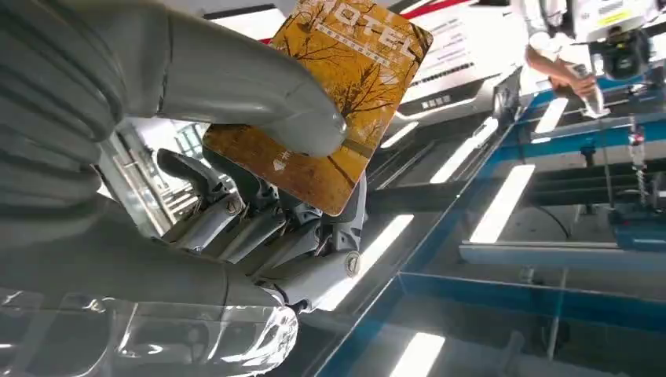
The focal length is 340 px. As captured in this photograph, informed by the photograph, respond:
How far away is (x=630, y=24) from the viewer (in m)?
1.422

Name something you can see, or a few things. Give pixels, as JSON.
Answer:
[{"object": "orange card", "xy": [346, 110]}]
